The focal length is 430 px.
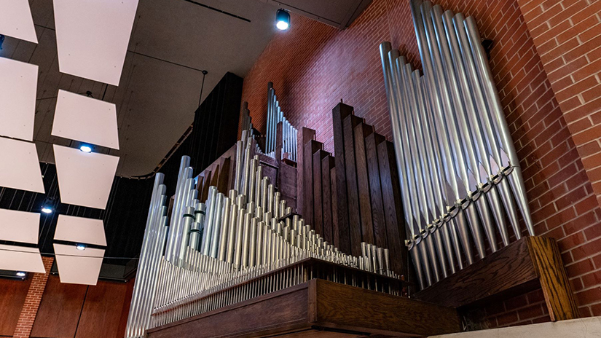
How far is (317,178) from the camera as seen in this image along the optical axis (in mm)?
4133

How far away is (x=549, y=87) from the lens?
2.40 metres

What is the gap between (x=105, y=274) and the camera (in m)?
11.0

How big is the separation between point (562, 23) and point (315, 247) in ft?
6.94

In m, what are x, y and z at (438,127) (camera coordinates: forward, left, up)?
(2.93, -0.95, 0.28)

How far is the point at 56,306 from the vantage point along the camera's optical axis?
34.1 feet

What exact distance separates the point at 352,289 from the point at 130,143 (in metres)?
10.1

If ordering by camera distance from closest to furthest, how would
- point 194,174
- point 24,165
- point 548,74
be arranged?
point 548,74 → point 24,165 → point 194,174

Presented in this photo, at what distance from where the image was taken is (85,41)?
4.57 m

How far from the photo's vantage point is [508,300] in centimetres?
249

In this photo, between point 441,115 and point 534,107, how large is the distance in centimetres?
60

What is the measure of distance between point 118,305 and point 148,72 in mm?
6111

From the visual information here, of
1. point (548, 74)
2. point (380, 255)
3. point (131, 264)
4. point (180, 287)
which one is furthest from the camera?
point (131, 264)

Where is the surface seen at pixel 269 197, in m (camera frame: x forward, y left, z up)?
(4.02, 0.30, -0.26)

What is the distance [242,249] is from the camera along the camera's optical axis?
3.43 meters

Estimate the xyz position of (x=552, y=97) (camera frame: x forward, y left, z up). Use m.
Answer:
(2.37, -1.40, 0.40)

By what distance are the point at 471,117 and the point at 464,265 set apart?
0.92m

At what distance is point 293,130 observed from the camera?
5406 mm

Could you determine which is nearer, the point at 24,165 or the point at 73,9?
the point at 73,9

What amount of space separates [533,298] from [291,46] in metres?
5.71

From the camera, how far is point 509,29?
109 inches

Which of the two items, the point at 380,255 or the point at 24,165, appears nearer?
the point at 380,255

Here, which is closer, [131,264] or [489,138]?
[489,138]
